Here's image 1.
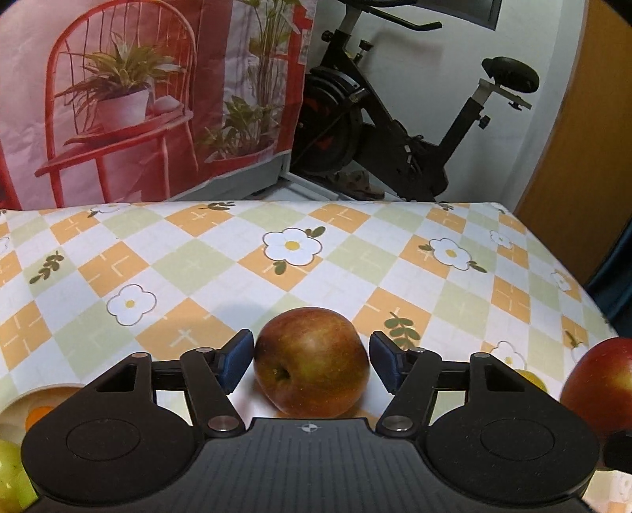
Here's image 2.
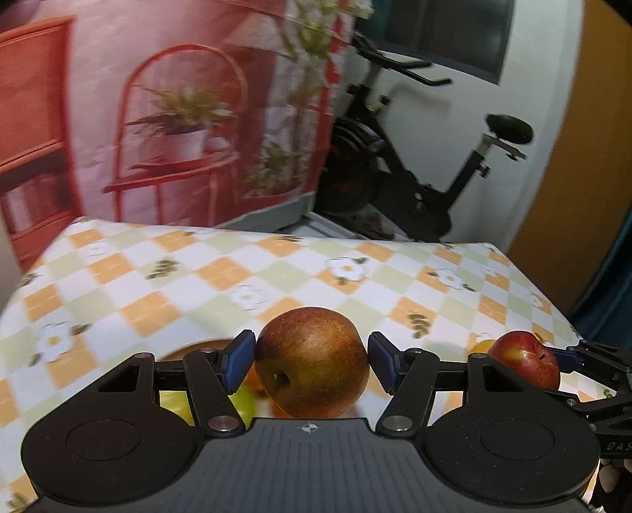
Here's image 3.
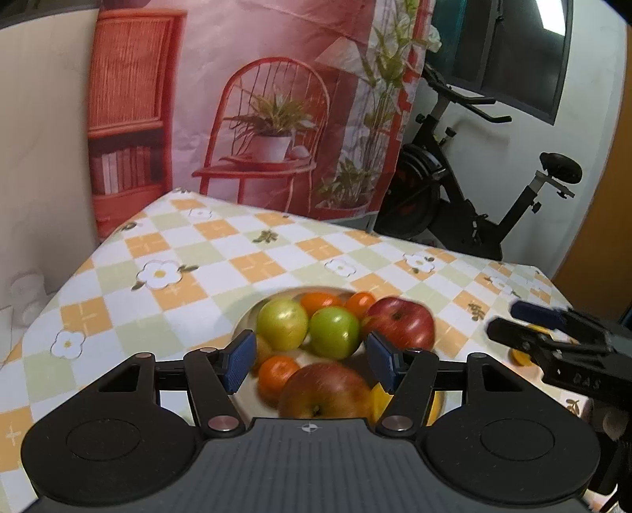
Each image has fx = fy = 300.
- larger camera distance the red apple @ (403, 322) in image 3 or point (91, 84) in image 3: Point (91, 84) in image 3
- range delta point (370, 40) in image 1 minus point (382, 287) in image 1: 80 cm
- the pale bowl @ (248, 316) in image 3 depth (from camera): 25 cm
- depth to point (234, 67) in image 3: 61 cm
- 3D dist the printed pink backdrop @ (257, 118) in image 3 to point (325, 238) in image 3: 50 cm
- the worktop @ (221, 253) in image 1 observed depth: 26 cm
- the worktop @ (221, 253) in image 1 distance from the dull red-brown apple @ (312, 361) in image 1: 16 cm
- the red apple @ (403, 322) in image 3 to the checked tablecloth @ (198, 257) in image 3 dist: 26 cm
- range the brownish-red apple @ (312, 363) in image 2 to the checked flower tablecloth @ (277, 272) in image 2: 26 cm
